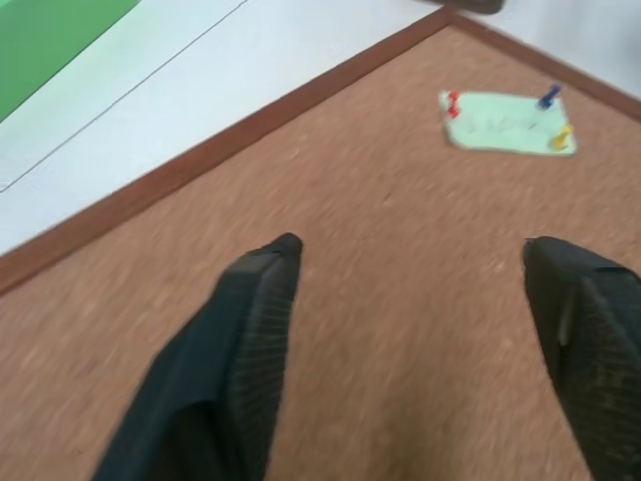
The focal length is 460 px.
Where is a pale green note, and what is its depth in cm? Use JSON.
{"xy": [494, 123], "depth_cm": 26.6}
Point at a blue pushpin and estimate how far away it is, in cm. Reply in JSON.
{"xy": [545, 100], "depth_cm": 27.4}
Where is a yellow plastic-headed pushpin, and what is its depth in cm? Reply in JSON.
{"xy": [558, 141], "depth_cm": 25.5}
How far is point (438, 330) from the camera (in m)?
0.185
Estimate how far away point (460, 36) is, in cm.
32.3
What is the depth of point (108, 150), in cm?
24.9
